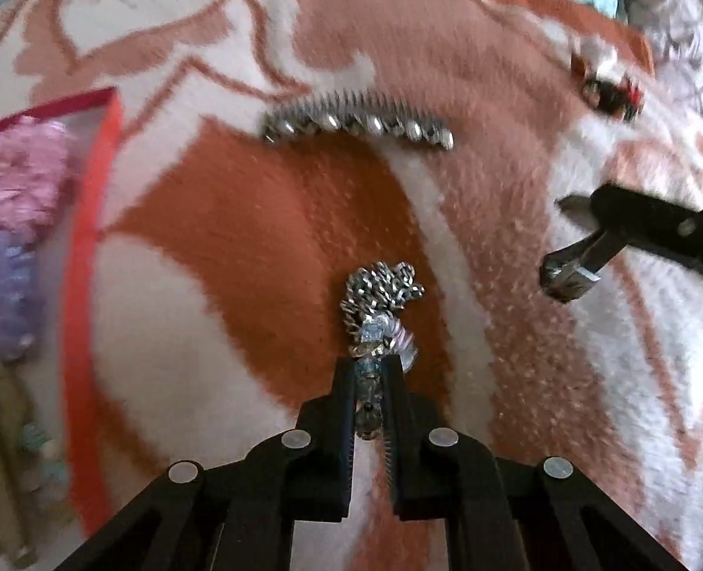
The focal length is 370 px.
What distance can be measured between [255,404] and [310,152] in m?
0.158

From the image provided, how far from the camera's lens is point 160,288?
0.156 meters

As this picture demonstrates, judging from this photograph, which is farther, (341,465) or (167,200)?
(167,200)

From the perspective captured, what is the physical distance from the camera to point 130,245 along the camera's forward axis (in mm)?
161

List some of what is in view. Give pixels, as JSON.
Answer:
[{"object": "bracelet", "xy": [383, 294]}]

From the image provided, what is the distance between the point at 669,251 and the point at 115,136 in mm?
286

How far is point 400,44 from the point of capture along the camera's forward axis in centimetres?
28.4

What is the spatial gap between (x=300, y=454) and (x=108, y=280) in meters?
0.136

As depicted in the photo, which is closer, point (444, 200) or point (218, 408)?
point (218, 408)

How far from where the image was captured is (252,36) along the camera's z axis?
0.268 m

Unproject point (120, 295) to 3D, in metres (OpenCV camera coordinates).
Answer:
(-0.108, 0.005, 0.149)

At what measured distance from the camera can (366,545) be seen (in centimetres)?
11.9

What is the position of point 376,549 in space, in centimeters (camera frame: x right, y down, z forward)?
(0.9, 10.4, 11.9)

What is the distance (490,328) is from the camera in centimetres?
16.8

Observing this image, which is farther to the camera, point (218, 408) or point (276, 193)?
point (276, 193)

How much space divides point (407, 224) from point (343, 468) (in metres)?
0.154

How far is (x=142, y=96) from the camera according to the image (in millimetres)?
211

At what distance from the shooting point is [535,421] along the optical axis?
140 mm
